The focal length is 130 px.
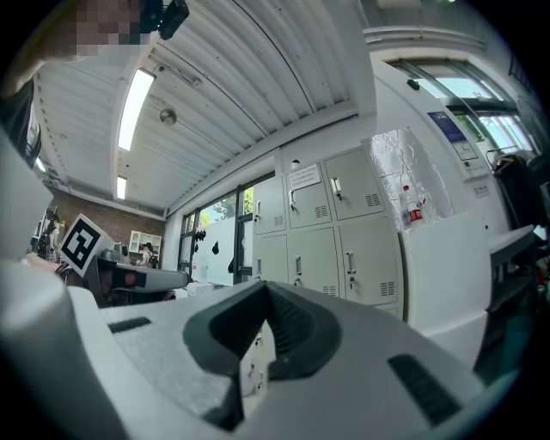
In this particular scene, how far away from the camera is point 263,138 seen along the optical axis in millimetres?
1744

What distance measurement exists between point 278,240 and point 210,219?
7.816 feet

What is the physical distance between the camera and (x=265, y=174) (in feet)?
6.81

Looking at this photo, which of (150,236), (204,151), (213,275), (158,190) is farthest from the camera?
(150,236)

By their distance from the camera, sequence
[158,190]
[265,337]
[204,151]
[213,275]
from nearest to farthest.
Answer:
[265,337]
[204,151]
[213,275]
[158,190]

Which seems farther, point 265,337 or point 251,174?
point 251,174

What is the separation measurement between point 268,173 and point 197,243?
2336mm

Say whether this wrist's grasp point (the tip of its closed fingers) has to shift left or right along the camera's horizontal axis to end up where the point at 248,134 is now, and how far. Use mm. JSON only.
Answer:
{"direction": "left", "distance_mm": 282}

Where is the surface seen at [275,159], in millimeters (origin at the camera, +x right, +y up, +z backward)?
(85, 806, -1644)

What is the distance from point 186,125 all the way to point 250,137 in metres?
0.91

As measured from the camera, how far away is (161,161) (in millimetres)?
1870

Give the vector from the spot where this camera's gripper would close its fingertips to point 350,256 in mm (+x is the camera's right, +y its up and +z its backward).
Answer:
(418, -134, -479)

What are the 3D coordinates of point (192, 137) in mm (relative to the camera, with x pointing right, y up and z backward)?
(-1114, 1201, -1565)

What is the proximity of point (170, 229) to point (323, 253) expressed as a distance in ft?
14.41

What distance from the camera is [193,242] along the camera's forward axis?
2.96 m

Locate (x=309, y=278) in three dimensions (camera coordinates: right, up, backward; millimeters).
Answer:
(227, -325, -673)

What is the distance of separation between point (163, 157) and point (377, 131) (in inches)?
121.97

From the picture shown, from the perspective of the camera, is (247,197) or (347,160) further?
(247,197)

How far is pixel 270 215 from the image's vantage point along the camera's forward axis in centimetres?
93.8

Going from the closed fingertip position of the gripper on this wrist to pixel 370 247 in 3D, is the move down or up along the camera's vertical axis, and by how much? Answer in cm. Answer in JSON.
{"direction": "down", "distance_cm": 8.5}

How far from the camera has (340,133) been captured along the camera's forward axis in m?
1.21

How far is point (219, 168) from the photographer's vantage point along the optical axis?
7.372 feet

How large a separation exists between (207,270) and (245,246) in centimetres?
69.1

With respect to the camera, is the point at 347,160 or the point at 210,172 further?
the point at 210,172

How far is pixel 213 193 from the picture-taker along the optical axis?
2.59m

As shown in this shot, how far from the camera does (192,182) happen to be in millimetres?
2633

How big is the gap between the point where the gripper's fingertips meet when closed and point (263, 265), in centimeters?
80.5
